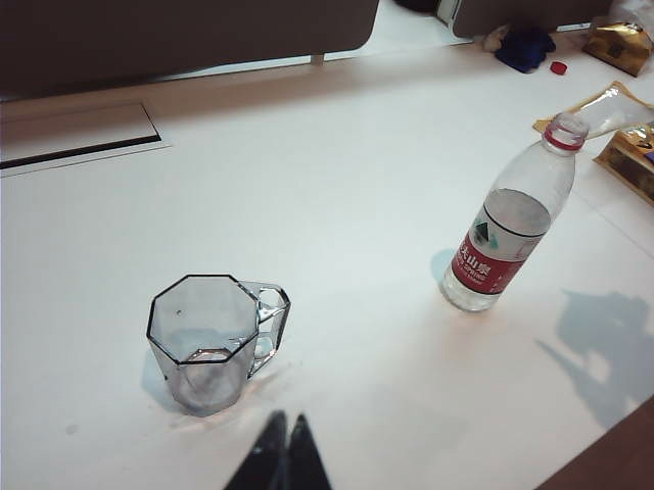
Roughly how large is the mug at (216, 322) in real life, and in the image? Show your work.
True size: about 12.0 cm
Edge pixels: (198, 412), (227, 274)
Size in pixels = sqrt((227 - 198)^2 + (412 - 274)^2) = 141 px
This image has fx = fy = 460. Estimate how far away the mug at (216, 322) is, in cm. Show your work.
Distance from the camera = focal length * true size / size in pixels = 460 * 12.0 / 141 = 39.1 cm
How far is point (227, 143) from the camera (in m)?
0.646
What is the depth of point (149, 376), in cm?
41.0
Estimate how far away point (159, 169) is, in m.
0.588
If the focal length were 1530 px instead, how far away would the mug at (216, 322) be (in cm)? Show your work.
Distance from the camera = focal length * true size / size in pixels = 1530 * 12.0 / 141 = 130.2 cm
